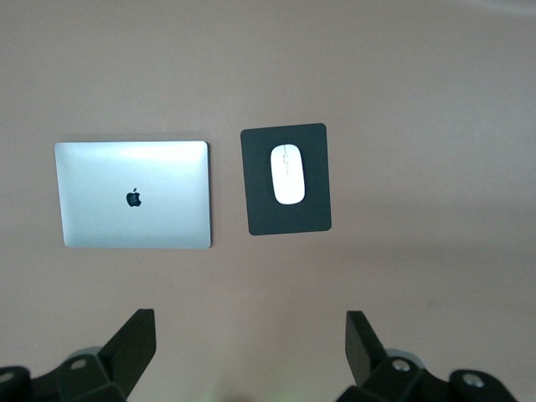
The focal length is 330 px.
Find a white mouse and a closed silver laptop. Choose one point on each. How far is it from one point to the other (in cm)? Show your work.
White mouse: pixel (287, 174), depth: about 60.5 cm
Closed silver laptop: pixel (134, 195), depth: about 64.1 cm
Difference in the image plane: about 30.4 cm
Depth difference = 64.1 - 60.5 = 3.6 cm
Distance = sqrt(difference in the image plane^2 + depth difference^2) = sqrt(30.4^2 + 3.6^2) = 30.6 cm
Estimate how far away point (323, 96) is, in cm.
61.0
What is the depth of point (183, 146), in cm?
62.3
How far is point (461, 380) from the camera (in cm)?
9.6
